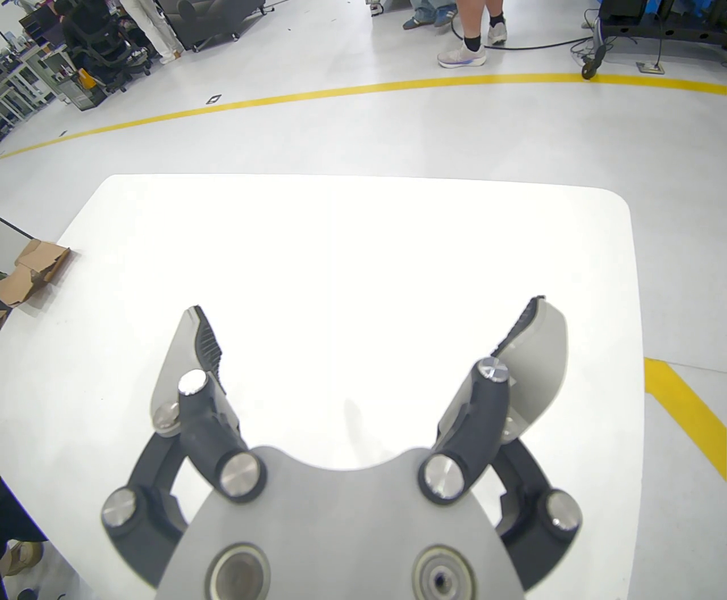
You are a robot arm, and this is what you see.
true distance pixel (538, 362) to pixel (150, 150) = 2.67 metres
estimated depth of pixel (150, 150) = 1.96 metres
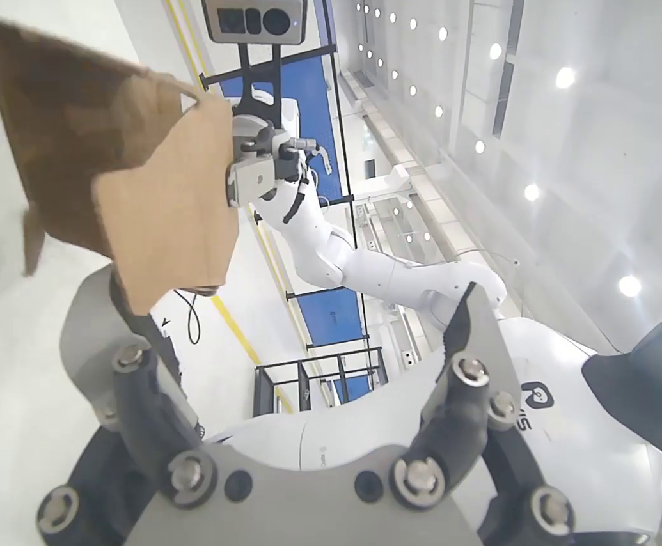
true distance pixel (234, 335) to pixel (627, 58) = 4.46 metres
estimated depth of pixel (206, 300) = 1.97 metres
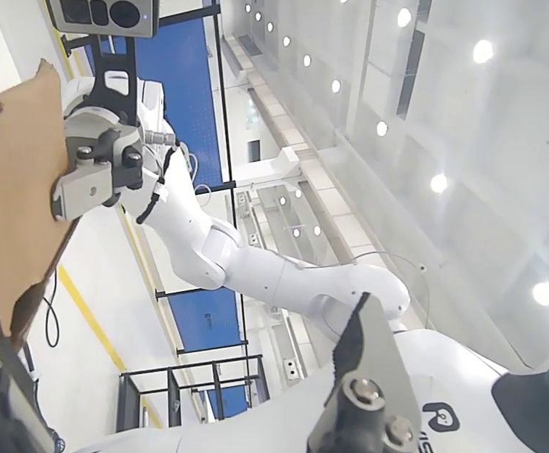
true distance pixel (256, 70) to pixel (124, 325) = 6.37 metres
estimated depth of pixel (500, 403) = 0.41 metres
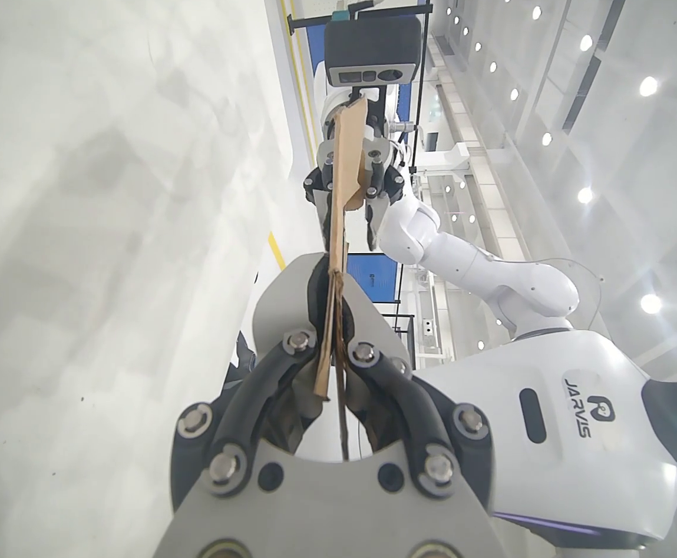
true distance pixel (108, 365) to pixel (531, 78) = 6.50 metres
estimated depth of pixel (597, 310) = 3.83 metres
